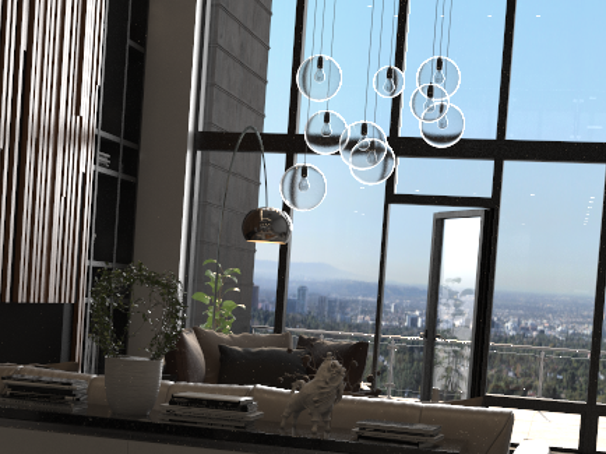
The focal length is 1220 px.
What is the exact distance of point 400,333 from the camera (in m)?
27.9

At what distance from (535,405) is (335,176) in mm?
2501

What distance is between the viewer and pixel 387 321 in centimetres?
2794

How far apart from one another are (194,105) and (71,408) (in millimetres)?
6407

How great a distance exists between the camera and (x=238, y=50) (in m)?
10.7

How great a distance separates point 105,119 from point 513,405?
4.06 meters

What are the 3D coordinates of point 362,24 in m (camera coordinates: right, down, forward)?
(0.48, -1.67, 10.49)

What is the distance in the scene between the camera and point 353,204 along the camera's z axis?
409 inches

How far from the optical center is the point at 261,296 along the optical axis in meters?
10.5

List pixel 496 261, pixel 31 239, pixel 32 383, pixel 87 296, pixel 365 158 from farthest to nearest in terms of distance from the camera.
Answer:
pixel 496 261, pixel 87 296, pixel 31 239, pixel 365 158, pixel 32 383

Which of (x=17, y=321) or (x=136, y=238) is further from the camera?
(x=136, y=238)

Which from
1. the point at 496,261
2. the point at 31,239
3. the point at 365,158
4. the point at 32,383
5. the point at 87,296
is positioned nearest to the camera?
the point at 32,383

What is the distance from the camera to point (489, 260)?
33.3 feet

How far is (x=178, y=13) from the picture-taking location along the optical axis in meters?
10.5

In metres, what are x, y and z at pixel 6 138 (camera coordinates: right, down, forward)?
(-1.85, -0.55, 7.57)

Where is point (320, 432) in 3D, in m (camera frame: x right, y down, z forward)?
(0.06, 0.73, 4.29)

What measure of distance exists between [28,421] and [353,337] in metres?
6.17

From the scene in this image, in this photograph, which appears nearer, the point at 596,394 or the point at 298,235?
the point at 596,394

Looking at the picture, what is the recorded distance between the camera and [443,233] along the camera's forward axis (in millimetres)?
10807

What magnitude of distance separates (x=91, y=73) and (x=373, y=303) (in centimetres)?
307

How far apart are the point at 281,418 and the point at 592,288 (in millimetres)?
5907

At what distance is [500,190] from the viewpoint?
33.0ft
